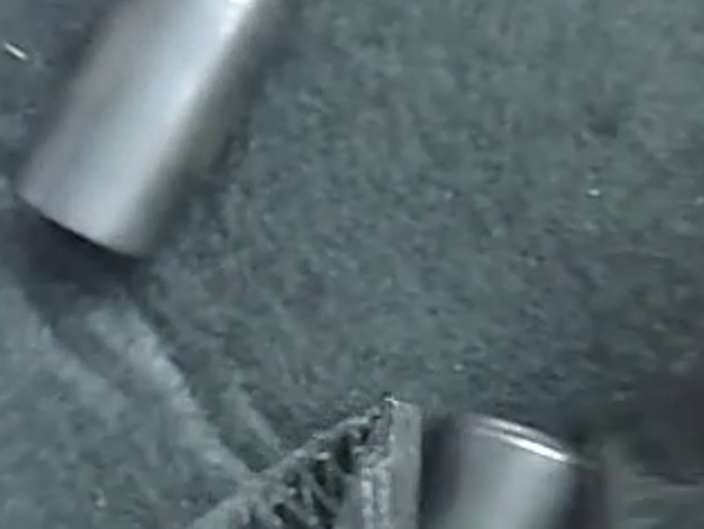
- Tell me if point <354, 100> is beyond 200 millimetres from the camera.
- no
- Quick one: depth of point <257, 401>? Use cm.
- 12.3 centimetres
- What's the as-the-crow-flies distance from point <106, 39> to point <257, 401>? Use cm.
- 4.5 centimetres
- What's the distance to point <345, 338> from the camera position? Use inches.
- 4.8 inches
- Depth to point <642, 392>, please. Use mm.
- 118 millimetres
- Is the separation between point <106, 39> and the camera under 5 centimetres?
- no
